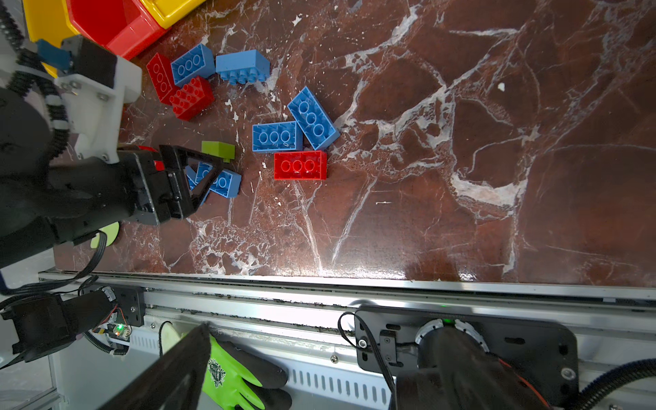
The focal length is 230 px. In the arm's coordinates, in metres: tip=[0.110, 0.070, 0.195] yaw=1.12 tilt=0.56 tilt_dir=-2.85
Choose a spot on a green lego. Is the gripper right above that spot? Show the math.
Green lego: at (224, 148)
Going straight down, the gripper lands at: (380, 241)
Error right in the image ≈ -0.209 m
Error up in the image ≈ 0.111 m
Image right, in the arm's axes = (cos(yaw), sin(yaw)) = (cos(1.12), sin(1.12)) = (0.436, 0.900)
Image up, in the arm's axes = (-sin(yaw), cos(yaw)) = (-0.900, 0.436)
Move = error right × image right + error up × image up = -0.209 × (0.436, 0.900) + 0.111 × (-0.900, 0.436) = (-0.191, -0.140) m
Goal = tip + move = (0.110, 0.070) + (-0.191, -0.140) = (-0.081, -0.070) m
Length of the move = √((-0.191)² + (-0.140)²) = 0.237 m
Lined up (within 0.02 m)? 0.237 ≥ 0.02, so no
